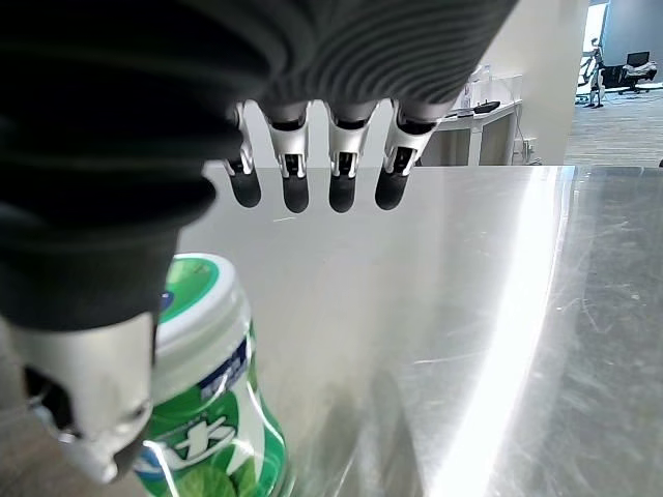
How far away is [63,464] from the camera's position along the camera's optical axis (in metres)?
0.169

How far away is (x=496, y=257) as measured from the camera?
270 millimetres

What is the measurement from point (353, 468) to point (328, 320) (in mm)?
104

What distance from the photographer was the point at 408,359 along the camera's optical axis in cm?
19.4

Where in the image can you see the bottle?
(202, 393)

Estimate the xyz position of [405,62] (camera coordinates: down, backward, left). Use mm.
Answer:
(-40, -63, -17)

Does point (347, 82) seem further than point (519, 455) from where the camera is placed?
No

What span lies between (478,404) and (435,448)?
3.1 cm

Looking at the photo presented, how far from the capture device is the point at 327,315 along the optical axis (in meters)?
0.245

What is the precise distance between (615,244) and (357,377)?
23.9 centimetres

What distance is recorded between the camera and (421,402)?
169 millimetres

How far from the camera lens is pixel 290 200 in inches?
6.99

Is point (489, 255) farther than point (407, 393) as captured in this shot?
Yes

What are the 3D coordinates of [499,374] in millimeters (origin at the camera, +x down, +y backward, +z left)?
(57, -175, -98)

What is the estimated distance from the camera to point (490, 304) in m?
0.223

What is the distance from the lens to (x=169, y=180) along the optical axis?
0.054m

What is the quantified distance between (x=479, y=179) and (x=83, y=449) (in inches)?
18.32

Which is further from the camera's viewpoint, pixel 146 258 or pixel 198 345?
pixel 198 345
